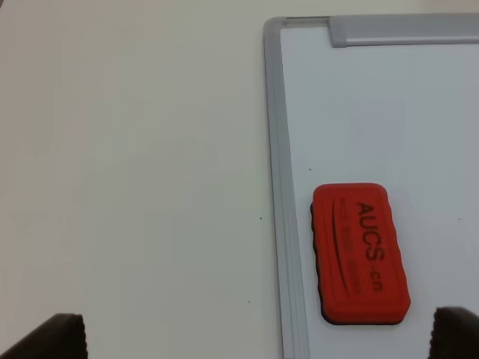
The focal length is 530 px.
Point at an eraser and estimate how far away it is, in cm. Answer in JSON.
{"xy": [360, 253], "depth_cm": 35.8}
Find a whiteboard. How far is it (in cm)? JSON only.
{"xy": [412, 118], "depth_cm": 47.5}
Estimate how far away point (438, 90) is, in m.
0.497
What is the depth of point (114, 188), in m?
0.425
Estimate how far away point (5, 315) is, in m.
0.358
